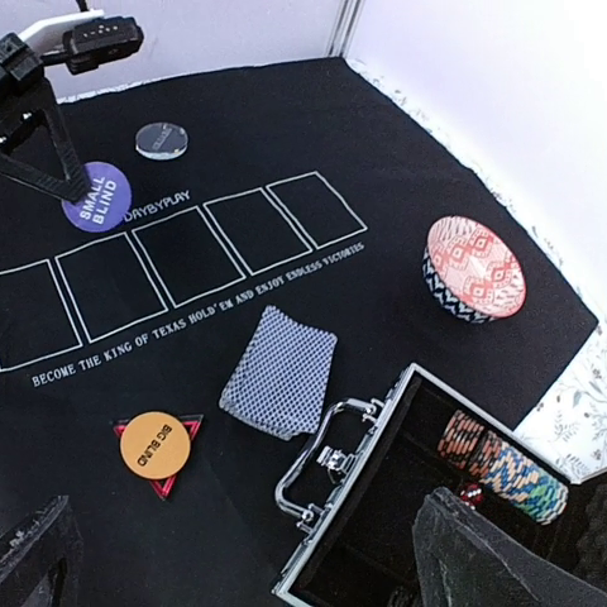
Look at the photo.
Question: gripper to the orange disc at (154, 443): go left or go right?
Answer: Left, no doubt.

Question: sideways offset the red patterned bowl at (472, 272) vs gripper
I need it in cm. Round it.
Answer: Something like 25 centimeters right.

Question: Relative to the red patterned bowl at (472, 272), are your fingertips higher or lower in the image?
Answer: The fingertips are lower in the image.

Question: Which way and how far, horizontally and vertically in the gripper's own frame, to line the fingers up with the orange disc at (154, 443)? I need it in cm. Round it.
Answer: You'd move 6 centimeters left and 12 centimeters down.

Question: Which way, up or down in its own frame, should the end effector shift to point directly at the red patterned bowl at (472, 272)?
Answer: The gripper should go down.

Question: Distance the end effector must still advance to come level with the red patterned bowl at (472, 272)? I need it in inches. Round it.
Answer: About 13 inches along the axis.

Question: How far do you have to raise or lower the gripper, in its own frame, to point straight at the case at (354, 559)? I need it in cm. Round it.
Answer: Shift 18 centimeters down.

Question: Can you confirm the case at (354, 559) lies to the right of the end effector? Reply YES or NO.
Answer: YES.

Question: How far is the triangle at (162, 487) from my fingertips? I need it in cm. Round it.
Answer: The triangle at (162, 487) is 21 centimeters away.

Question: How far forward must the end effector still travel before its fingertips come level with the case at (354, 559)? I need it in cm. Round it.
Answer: 9 centimeters along the approach axis.

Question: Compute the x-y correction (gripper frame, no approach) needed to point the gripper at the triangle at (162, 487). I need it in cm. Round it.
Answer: It's 6 centimeters left and 15 centimeters down.

